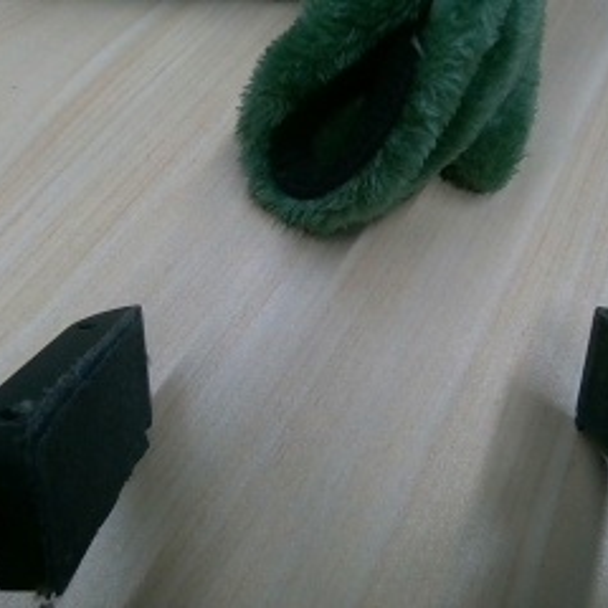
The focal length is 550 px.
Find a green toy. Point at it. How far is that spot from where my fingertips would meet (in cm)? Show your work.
Where the fingertips would meet: at (363, 340), depth ≈ 11.4 cm
Green toy: at (388, 100), depth ≈ 10.3 cm
Ahead = object depth - fingertip depth = 10.3 - 11.4 = -1.1 cm
Right of the fingertips ≈ 0.4 cm
Down from the fingertips ≈ -4.6 cm
Straight-line distance = sqrt(ahead^2 + right^2 + down^2) = sqrt((-1.1)^2 + 0.4^2 + (-4.6)^2) = 4.7 cm
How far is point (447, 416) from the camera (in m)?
0.10
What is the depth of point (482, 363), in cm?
10.9
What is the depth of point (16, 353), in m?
0.11
